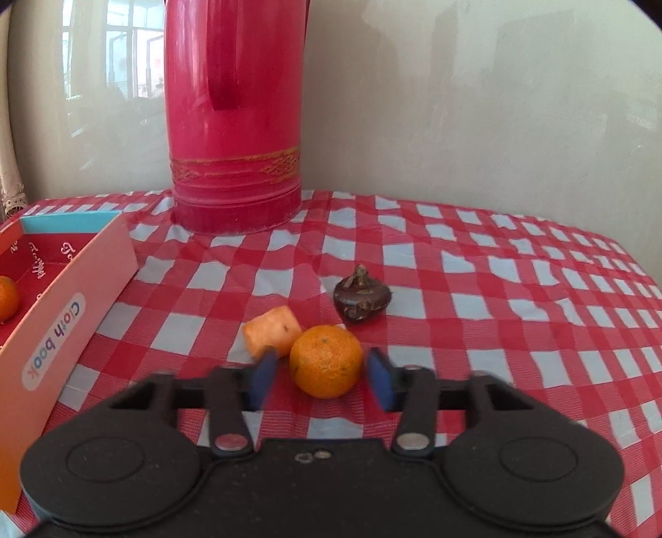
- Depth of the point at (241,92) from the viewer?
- From the lens, the point at (241,92) is about 0.215 metres away.
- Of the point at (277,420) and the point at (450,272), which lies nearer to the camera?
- The point at (277,420) and the point at (450,272) differ in depth, and the closer of them is the point at (277,420).
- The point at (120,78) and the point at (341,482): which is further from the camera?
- In this photo, of the point at (120,78) and the point at (341,482), the more distant one is the point at (120,78).
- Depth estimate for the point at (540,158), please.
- The point at (540,158) has a depth from the camera of 0.350 metres.
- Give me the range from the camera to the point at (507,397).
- The scene depth at the point at (507,397) is 0.073 metres.
